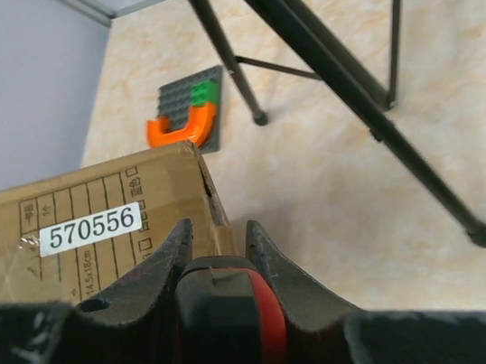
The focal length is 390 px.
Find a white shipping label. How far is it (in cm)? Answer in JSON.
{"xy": [79, 232], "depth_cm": 23.1}
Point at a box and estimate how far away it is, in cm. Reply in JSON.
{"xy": [157, 181], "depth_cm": 25.5}
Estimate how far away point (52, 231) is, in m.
0.230
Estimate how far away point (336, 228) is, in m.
0.410
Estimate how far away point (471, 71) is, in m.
0.357
